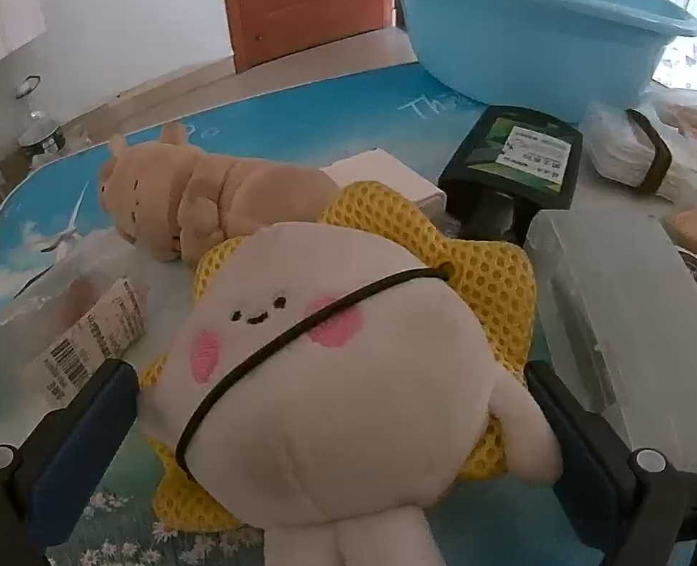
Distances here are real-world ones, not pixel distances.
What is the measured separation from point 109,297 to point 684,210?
276 mm

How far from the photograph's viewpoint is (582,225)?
0.151 m

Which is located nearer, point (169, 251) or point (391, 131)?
point (169, 251)

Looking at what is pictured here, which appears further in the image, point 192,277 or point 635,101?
point 635,101

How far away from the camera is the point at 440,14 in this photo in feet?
0.739

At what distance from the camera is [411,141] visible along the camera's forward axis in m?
0.248

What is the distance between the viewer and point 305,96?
11.47 inches

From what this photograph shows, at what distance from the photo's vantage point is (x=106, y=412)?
85 millimetres

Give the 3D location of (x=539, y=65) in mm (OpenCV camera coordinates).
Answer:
(113, -123, 218)

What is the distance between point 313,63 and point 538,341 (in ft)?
5.672

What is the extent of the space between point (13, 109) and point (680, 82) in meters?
2.277

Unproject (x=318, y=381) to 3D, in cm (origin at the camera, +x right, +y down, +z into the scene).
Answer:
(-0.5, 1.8, 8.1)

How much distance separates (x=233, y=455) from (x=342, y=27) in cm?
204.1

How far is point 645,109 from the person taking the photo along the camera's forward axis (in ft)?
0.777

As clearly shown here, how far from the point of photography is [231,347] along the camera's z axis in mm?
89

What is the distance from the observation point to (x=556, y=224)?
5.95 inches

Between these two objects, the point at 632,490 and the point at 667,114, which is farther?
the point at 667,114

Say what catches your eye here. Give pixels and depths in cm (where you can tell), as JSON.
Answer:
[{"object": "dark pouch", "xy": [522, 163], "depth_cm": 19.1}, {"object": "glossy printed table mat", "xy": [46, 228], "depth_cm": 20.6}, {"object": "tan plush animal", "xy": [205, 192], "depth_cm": 15.3}, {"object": "yellow mesh sponge", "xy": [494, 273]}, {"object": "soft white plush doll", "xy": [321, 394], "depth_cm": 8.0}, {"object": "frosted plastic box", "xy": [631, 316], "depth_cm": 12.1}]
